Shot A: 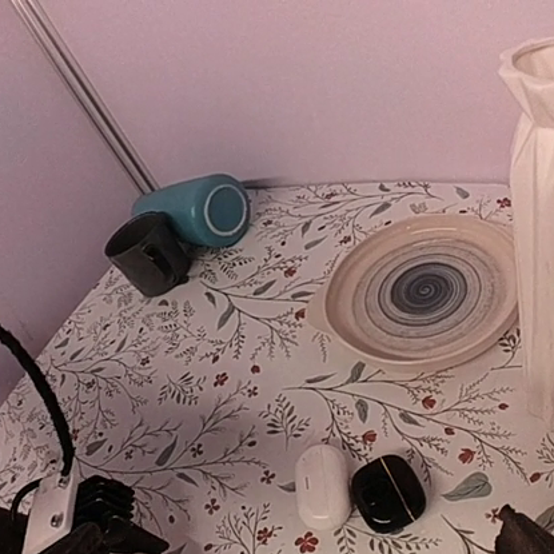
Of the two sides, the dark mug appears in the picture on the left.
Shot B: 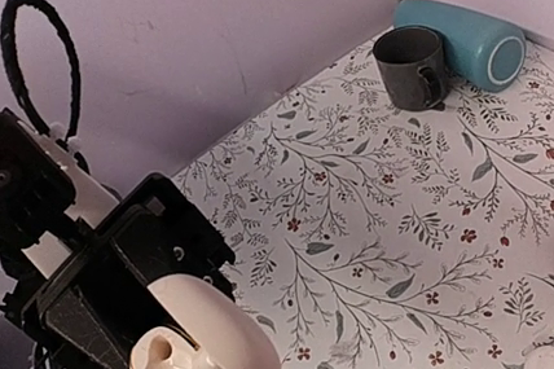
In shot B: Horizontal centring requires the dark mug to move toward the left.
